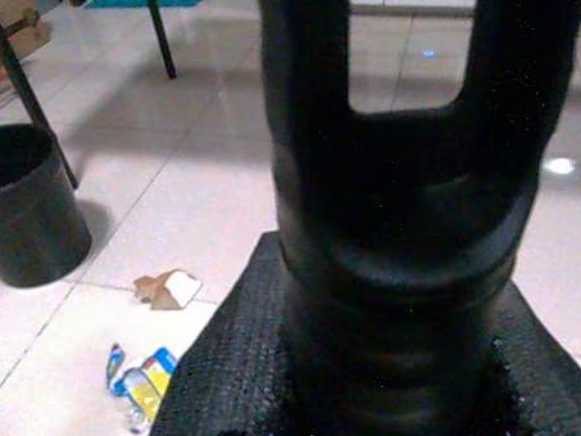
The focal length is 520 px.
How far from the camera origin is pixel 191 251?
106.8 centimetres

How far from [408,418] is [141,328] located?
946mm

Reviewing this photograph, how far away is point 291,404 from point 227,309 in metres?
0.016

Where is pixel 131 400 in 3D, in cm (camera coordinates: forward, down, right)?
(83.0, 28.6, -24.6)

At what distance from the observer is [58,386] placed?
2.906 ft

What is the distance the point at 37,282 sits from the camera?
1.045 m

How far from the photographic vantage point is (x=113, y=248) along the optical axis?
1.104 metres

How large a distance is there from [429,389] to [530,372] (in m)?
0.014

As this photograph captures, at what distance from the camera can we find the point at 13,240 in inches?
38.09

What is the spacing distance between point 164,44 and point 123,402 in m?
1.078

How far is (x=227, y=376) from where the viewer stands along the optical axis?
2.33 inches

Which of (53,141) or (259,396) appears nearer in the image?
(259,396)

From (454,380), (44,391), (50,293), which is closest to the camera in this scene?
(454,380)

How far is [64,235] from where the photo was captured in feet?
3.370

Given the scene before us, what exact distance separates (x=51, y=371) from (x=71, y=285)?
0.187 metres

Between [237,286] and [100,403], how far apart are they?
2.894 feet

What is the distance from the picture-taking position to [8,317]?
3.303ft

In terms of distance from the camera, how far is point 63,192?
1006 millimetres

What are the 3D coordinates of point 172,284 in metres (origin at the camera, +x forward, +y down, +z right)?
(0.997, 0.125, -0.221)

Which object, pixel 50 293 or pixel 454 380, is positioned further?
pixel 50 293

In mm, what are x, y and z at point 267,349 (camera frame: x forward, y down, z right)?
(62, 16, -3)

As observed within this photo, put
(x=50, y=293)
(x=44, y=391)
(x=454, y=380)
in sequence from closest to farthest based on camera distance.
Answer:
(x=454, y=380) → (x=44, y=391) → (x=50, y=293)

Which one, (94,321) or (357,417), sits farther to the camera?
(94,321)
